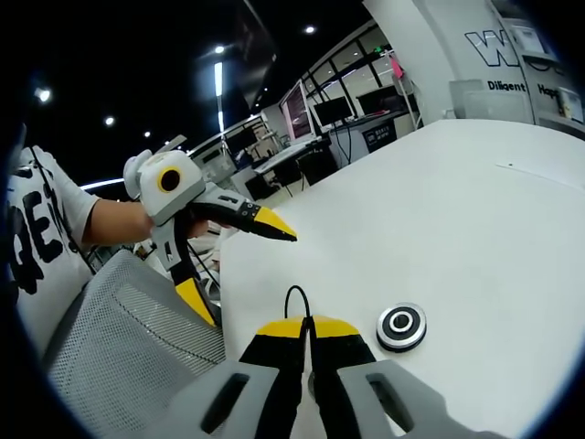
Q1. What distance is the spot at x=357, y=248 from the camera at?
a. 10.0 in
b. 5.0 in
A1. a

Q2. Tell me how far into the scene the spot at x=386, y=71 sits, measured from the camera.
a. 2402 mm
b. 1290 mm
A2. a

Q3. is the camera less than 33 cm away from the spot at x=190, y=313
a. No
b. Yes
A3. b

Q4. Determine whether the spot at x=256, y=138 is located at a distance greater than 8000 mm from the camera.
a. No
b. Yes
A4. a

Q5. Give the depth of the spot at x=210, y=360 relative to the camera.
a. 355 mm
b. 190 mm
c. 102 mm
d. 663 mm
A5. b

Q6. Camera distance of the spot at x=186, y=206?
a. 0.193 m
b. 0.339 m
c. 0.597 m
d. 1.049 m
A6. a

